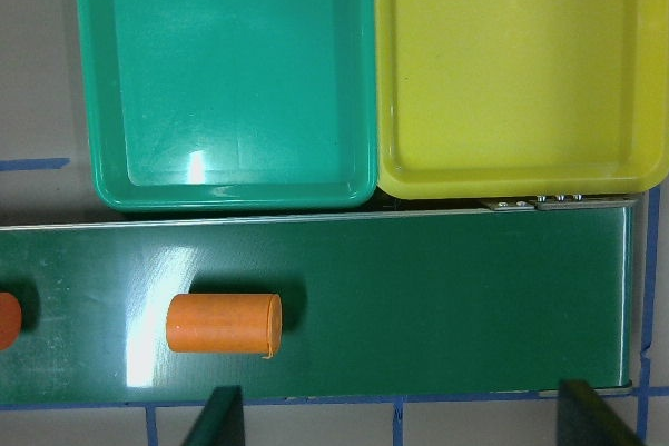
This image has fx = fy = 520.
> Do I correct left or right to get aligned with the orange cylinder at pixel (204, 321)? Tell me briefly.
Left!
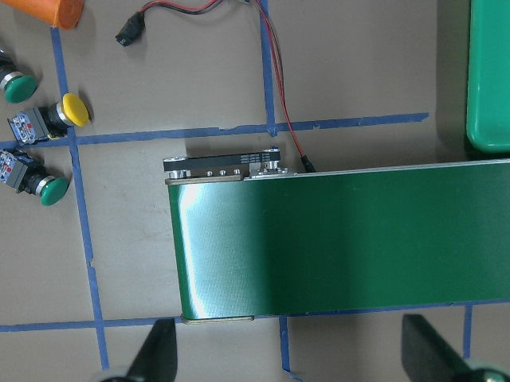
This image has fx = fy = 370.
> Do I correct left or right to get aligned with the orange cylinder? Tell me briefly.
Left!
